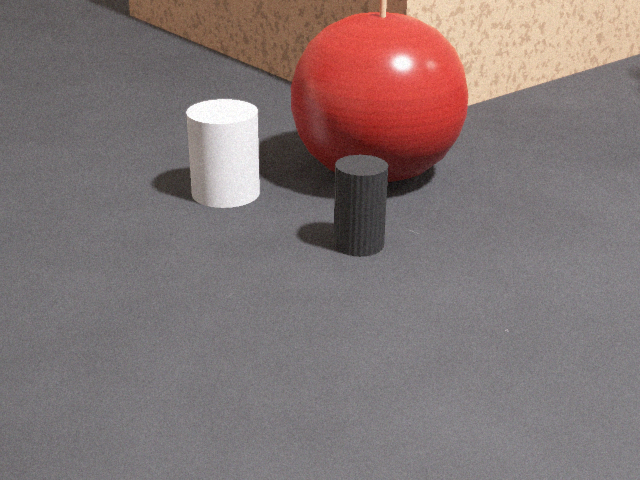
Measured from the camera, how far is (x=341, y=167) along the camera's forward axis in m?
0.29

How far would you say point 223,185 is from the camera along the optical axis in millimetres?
326

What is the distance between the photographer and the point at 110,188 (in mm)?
344

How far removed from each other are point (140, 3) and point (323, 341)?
0.38 m

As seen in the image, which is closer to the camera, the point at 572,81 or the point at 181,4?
the point at 572,81

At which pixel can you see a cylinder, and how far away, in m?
(223, 152), 0.320 m

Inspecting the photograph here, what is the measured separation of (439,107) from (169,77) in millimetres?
198

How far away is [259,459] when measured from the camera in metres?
0.21

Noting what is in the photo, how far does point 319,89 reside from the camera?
0.32 m

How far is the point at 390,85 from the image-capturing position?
311 mm

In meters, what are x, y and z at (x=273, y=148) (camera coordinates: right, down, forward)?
(-0.020, -0.040, 0.383)

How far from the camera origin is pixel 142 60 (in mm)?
495

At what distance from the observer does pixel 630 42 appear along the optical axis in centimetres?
50.7

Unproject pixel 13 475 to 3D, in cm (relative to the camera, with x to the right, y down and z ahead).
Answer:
(-7.2, 5.5, 20.5)

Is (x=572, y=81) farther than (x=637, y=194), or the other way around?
(x=572, y=81)

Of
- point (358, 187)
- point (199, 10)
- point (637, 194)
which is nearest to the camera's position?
point (358, 187)

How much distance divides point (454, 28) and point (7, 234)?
22.1 cm

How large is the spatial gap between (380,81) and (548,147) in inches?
4.37
